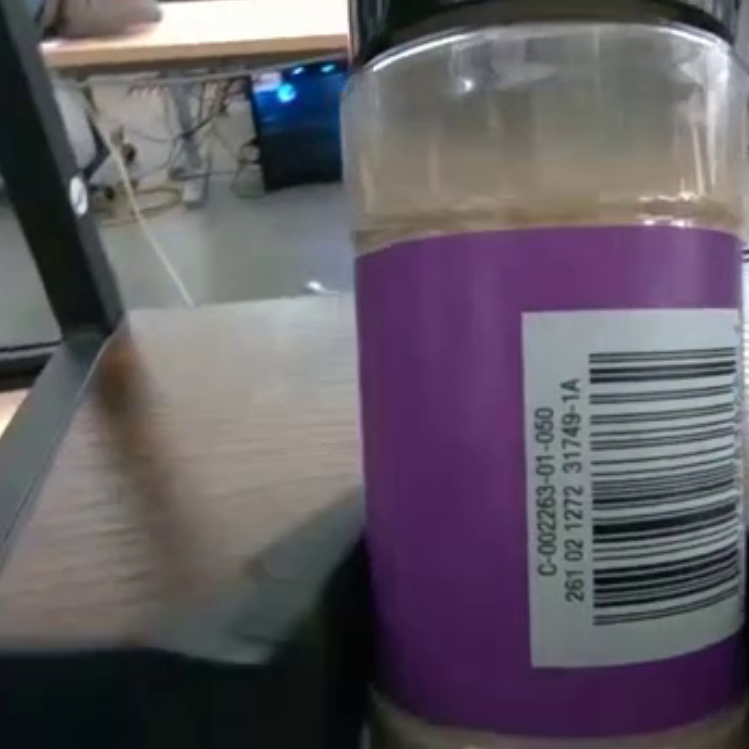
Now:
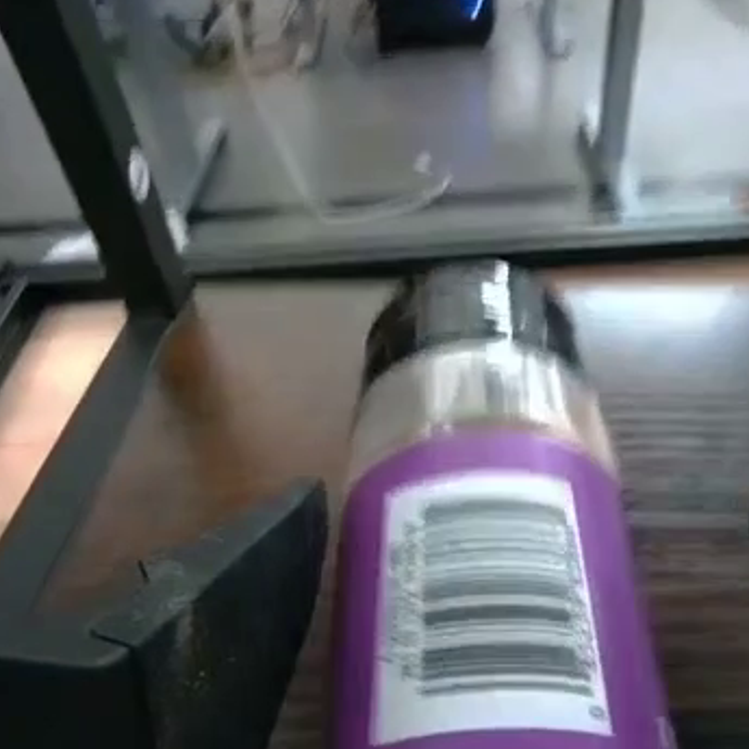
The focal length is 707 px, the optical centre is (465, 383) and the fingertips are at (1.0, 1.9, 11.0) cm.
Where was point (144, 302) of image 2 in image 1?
[78, 320]
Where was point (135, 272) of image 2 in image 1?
[70, 287]
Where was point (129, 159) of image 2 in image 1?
[69, 179]
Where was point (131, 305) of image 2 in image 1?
[66, 321]
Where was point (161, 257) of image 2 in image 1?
[97, 270]
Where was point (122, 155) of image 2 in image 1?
[64, 174]
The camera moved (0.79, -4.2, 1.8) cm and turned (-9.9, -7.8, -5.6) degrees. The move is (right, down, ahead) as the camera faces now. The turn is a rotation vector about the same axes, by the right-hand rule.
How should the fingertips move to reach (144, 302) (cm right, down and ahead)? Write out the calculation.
In image 1: (78, 320)
Lens distortion: small
Corrected for the turn = (78, 320) rotated by (9.9, 7.8, 5.6) degrees = (198, 169)
Parallax in y = 169 - 302 = -133 px
Pixels from centre = 169 - 383 = -214 px
Depth = (focal length * move down - pixels from centre * move ahead) / parallax = (707 * (-4.2) - (-214) * 1.8) / (-133) = (-2969.4 - (-385.2)) / (-133) = -2584.2 / (-133) = 19.4 cm
Right of the camera = (x - centre x) * depth / focal length = (144 - 465) * 19.4 / 707 = -8.8 cm
Down from the camera = (y - centre y) * depth / focal length = (302 - 383) * 19.4 / 707 = -2.2 cm
Offset = (right, down, depth) - fingertips = (-8.8, -2.2, 19.4) - (1.0, 1.9, 11.0) = (-9.8, -4.1, 8.4) cm
If I closed now, would that point be between the fingertips? no
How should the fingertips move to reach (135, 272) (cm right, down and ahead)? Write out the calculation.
In image 1: (70, 287)
Lens distortion: small
Corrected for the turn = (70, 287) rotated by (9.9, 7.8, 5.6) degrees = (191, 135)
Parallax in y = 135 - 272 = -137 px
Pixels from centre = 135 - 383 = -248 px
Depth = (focal length * move down - pixels from centre * move ahead) / parallax = (707 * (-4.2) - (-248) * 1.8) / (-137) = (-2969.4 - (-446.4)) / (-137) = -2523 / (-137) = 18.4 cm
Right of the camera = (x - centre x) * depth / focal length = (135 - 465) * 18.4 / 707 = -8.6 cm
Down from the camera = (y - centre y) * depth / focal length = (272 - 383) * 18.4 / 707 = -2.9 cm
Offset = (right, down, depth) - fingertips = (-8.6, -2.9, 18.4) - (1.0, 1.9, 11.0) = (-9.6, -4.8, 7.4) cm
If I closed now, would that point be between the fingertips? no
